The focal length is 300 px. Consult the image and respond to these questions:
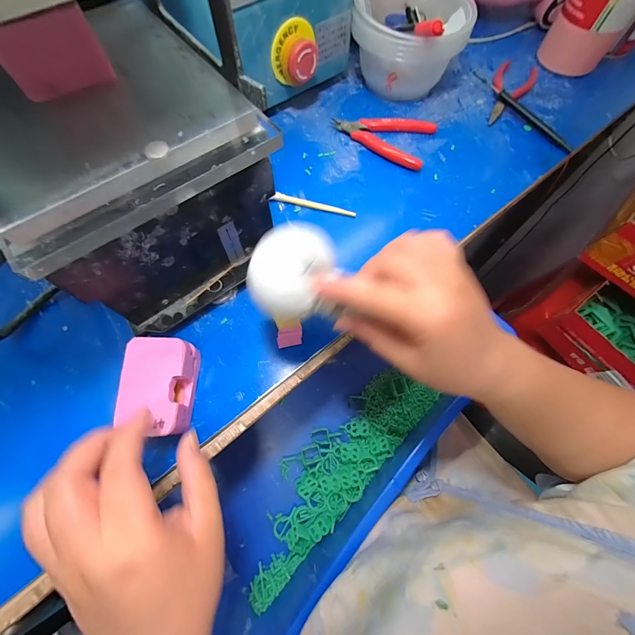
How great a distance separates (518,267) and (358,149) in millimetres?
880

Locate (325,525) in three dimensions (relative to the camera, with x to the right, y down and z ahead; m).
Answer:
(0.009, 0.233, 0.337)

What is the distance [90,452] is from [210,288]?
15.2cm

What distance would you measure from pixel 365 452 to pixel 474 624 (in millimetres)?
213

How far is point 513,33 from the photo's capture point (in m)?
0.44

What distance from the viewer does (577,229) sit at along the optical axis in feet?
2.54

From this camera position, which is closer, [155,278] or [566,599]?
[566,599]

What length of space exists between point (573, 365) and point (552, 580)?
0.51 meters

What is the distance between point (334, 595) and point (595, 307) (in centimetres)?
61.5

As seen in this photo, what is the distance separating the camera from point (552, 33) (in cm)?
39.8

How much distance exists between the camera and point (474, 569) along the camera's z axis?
178 mm

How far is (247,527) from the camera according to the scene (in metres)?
0.35

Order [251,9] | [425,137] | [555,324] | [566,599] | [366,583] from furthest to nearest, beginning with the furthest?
1. [555,324]
2. [425,137]
3. [251,9]
4. [366,583]
5. [566,599]

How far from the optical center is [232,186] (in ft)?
0.68

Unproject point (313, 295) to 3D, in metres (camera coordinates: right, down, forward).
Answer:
(-0.003, -0.014, 0.194)

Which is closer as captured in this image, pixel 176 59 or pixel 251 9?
pixel 176 59

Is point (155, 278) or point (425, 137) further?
point (425, 137)

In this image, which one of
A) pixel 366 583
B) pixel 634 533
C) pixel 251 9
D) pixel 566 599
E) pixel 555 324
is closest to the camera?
pixel 566 599

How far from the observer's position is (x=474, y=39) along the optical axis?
0.45 meters

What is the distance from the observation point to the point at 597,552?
16.4cm

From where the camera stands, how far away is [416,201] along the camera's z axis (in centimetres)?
33.0

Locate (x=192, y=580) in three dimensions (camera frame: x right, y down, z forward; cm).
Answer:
(-6.4, 13.6, 15.5)

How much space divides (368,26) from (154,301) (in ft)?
1.24
